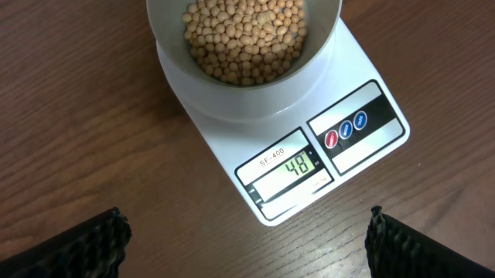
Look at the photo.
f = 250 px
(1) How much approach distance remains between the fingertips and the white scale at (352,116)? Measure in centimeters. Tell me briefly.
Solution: About 12.6 cm.
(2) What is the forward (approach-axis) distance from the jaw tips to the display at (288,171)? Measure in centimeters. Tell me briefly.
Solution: About 10.8 cm.
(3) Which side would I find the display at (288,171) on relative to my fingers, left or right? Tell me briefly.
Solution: Should be right.
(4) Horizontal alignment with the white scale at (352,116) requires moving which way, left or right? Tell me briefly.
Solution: Right!
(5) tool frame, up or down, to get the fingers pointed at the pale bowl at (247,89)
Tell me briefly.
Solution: Move the gripper up.
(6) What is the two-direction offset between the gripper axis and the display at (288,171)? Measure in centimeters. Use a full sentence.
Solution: Move the gripper 3.3 cm to the right and 4.6 cm down.
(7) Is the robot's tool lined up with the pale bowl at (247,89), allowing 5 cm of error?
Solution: yes
